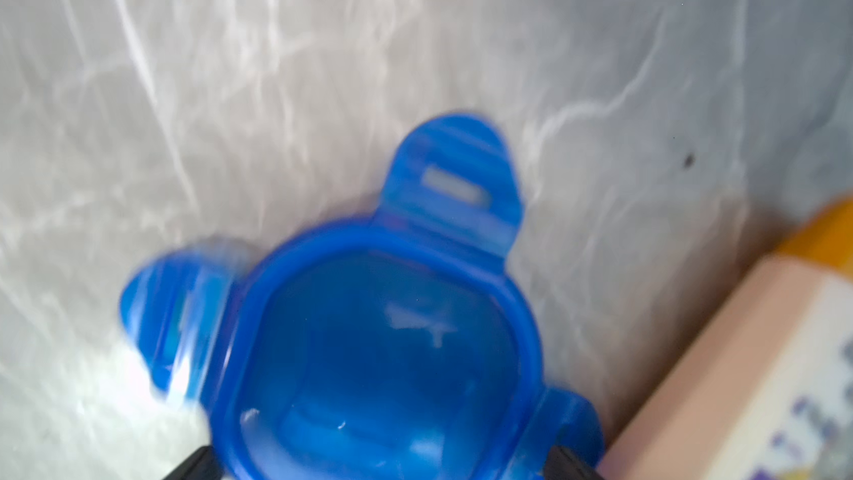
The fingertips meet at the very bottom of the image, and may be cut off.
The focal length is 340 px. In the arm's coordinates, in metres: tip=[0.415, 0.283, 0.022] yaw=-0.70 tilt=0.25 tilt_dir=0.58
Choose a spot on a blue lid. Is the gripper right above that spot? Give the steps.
Blue lid: pixel (380, 375)
Where the gripper would land: (383, 464)
Gap right in the picture: about -0.001 m
Gap up in the picture: about 0.026 m
Picture right, in the arm's axes = (cos(yaw), sin(yaw)) = (cos(-0.70), sin(-0.70)) = (0.765, -0.644)
Picture up, in the arm's axes = (-sin(yaw), cos(yaw)) = (0.644, 0.765)
Move = gap right * picture right + gap up * picture up = -0.001 * (0.765, -0.644) + 0.026 * (0.644, 0.765) = (0.016, 0.021) m
Target = tip + move = (0.415, 0.283) + (0.016, 0.021) = (0.431, 0.304) m
Length of the move = sqrt(0.016^2 + 0.021^2) = 0.026 m
Lined up (within 0.02 m)? 0.026 >= 0.02, so no
